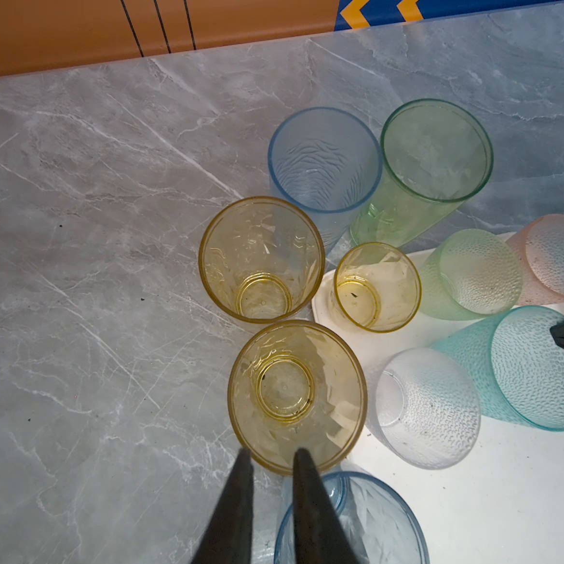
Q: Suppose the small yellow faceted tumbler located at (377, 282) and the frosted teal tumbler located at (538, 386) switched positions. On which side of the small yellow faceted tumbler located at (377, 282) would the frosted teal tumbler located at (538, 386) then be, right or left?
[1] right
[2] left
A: [2] left
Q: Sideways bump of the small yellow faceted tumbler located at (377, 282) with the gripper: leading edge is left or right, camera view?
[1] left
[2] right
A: [2] right
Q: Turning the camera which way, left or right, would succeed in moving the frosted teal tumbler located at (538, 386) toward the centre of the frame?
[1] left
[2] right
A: [2] right
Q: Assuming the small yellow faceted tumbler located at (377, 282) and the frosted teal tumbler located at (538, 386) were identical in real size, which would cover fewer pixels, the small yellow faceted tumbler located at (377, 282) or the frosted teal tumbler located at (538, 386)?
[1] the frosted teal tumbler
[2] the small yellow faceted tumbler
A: [2] the small yellow faceted tumbler
